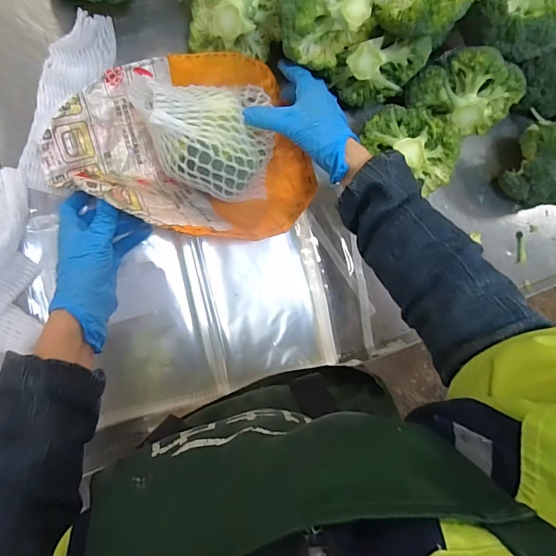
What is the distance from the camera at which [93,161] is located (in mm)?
477

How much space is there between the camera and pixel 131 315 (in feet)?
1.736

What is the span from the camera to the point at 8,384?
333 millimetres

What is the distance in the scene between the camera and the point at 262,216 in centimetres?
52.1

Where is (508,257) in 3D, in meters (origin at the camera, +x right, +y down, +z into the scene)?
(0.332, -0.034, 0.650)

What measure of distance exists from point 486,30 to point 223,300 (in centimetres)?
46.5

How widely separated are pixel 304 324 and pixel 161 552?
0.366 meters

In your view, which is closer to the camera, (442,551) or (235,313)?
(442,551)

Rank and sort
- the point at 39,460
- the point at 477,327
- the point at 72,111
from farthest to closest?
1. the point at 72,111
2. the point at 477,327
3. the point at 39,460

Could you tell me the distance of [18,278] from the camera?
0.459 meters

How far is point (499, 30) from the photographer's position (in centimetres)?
50.5

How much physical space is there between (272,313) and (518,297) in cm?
27.8

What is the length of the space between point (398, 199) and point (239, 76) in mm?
264

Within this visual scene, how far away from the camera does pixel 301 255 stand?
56.8cm

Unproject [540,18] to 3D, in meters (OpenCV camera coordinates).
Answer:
(0.296, -0.297, 0.482)

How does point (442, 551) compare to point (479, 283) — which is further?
point (479, 283)

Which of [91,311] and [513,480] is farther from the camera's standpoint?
[91,311]

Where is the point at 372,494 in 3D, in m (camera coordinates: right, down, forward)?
(0.045, 0.104, 0.224)

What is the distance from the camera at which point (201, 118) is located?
0.415 metres

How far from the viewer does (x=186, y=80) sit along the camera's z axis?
485 millimetres

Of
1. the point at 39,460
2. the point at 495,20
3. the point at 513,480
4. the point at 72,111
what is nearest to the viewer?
the point at 513,480

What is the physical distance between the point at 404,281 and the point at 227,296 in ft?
0.749

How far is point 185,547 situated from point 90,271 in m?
0.246
